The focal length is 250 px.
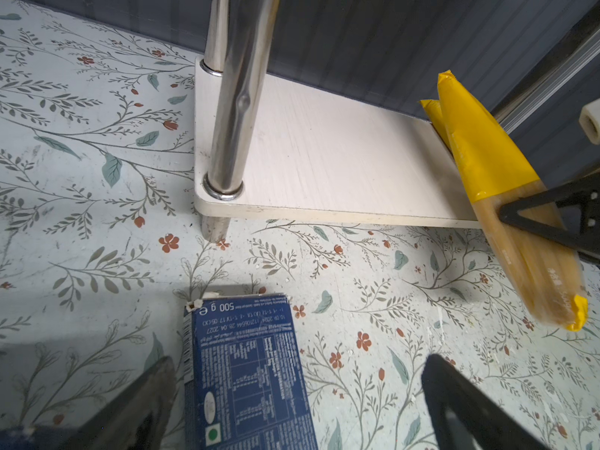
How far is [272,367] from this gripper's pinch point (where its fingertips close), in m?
0.083

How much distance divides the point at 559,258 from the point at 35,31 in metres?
0.594

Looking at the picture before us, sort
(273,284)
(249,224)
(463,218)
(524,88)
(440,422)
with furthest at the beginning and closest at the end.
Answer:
(524,88), (463,218), (249,224), (273,284), (440,422)

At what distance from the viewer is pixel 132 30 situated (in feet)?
1.295

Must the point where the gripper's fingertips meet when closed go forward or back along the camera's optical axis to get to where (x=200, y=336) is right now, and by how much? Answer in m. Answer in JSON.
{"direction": "forward", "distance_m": 0.067}

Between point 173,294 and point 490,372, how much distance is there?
13.25 inches

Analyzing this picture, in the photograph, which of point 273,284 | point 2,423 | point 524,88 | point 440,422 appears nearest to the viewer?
point 440,422

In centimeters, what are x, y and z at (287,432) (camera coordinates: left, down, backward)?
(0.8, 11.7, -15.2)

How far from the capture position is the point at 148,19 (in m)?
0.393

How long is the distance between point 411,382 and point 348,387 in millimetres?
68

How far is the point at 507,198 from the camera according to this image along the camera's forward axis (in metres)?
0.247

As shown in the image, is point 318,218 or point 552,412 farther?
point 552,412

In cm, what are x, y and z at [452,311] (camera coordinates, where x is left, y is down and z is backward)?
(-18.5, 9.9, -30.8)

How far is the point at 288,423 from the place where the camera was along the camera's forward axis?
0.154 metres

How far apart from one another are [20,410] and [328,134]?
31.0cm

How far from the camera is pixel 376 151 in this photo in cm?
30.9

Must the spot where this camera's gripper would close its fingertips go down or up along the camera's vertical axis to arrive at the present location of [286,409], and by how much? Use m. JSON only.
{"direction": "down", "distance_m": 0.058}

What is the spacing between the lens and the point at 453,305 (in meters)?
0.314

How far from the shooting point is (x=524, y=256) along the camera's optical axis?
237mm

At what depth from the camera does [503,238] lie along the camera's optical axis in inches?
9.67

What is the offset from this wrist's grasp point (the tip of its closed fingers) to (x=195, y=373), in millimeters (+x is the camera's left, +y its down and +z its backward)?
(63, 34, -57)

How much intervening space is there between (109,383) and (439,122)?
0.497 metres

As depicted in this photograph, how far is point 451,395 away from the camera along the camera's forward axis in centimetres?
7.8

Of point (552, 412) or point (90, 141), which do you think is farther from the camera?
point (552, 412)

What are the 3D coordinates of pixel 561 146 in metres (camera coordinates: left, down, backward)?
(-0.670, -0.188, -0.648)

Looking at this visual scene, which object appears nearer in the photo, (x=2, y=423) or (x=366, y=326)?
(x=2, y=423)

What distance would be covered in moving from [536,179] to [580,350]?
11.77 inches
